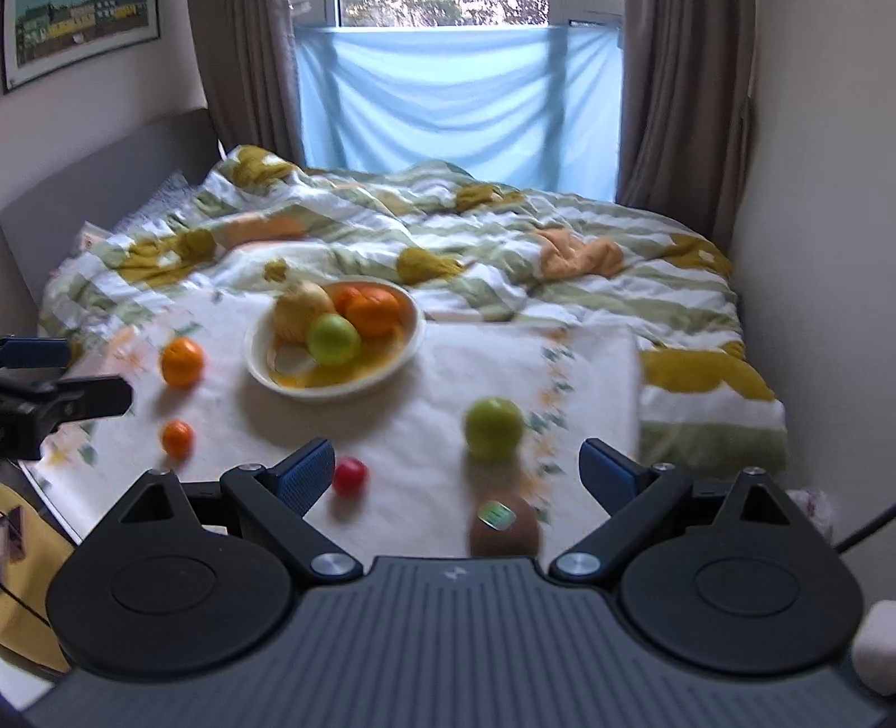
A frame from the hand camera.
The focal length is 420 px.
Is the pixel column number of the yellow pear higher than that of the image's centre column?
no
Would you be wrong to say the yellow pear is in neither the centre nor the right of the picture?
no
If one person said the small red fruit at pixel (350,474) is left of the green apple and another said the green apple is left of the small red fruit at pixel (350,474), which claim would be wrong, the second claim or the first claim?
the second claim
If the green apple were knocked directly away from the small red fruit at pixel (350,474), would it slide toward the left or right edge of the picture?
right
